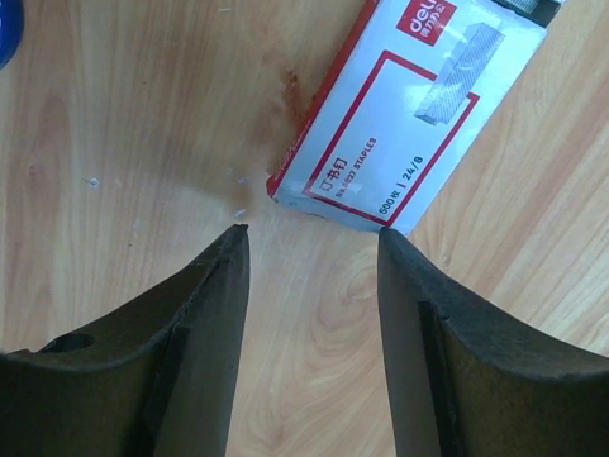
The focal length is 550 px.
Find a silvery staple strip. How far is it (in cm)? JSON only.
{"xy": [470, 60], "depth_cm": 12.5}
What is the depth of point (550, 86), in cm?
14.3
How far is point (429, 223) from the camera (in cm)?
16.2
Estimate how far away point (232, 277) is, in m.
0.11
